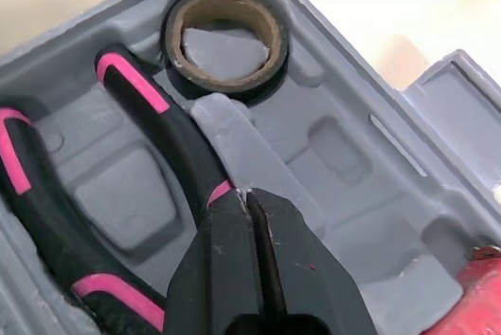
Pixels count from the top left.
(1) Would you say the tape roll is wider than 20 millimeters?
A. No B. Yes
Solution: B.
